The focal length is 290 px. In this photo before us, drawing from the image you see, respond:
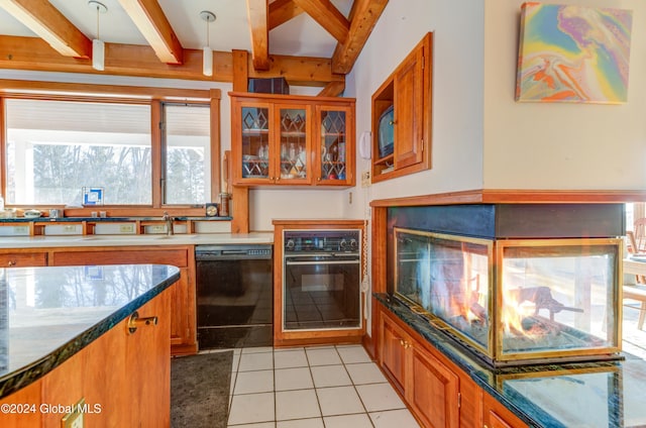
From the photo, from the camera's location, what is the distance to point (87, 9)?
2312 millimetres

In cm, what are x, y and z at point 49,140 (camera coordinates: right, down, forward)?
(-271, -73, 292)

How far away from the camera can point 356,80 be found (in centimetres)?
278

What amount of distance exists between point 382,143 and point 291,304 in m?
1.51

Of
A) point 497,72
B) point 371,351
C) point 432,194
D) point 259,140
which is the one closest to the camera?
point 497,72

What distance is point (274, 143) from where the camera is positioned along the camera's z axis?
278 centimetres

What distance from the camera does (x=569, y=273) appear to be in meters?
1.17

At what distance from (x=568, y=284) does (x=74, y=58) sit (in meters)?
4.06

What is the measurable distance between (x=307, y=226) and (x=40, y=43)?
298 centimetres

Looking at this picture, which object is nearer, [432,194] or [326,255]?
[432,194]

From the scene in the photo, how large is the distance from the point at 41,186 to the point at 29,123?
62 centimetres

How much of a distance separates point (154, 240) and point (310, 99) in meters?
1.85

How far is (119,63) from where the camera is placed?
2.79m

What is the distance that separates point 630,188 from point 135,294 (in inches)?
70.6

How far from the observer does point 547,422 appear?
827 millimetres

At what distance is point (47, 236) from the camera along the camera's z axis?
276 cm

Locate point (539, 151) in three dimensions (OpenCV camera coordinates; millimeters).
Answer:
(778, -223, 1057)

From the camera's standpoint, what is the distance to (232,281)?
245 centimetres

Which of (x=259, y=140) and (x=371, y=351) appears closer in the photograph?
(x=371, y=351)

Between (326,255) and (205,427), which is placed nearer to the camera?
(205,427)

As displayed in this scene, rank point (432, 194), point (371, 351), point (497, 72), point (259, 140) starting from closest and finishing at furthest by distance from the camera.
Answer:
point (497, 72) → point (432, 194) → point (371, 351) → point (259, 140)

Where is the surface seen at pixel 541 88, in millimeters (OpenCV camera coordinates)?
(763, -439, 1026)

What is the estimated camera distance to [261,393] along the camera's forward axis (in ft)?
6.23
